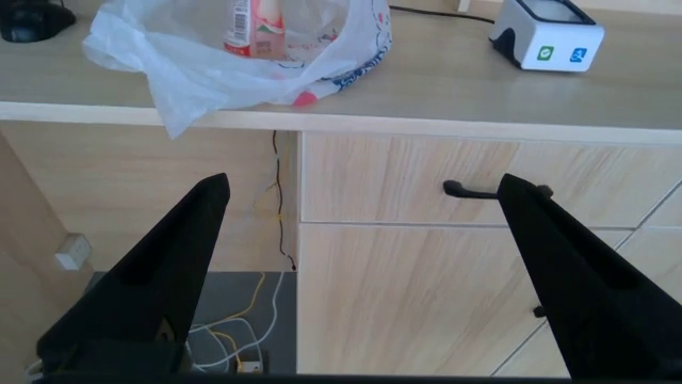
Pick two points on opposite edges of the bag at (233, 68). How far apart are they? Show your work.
Physical size ~ 24.5 cm
Endpoints: (110, 68), (371, 68)
Size in the image = 371 - 110 = 261 px
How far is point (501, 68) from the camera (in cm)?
43.6
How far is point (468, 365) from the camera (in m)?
0.759
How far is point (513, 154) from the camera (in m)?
0.359
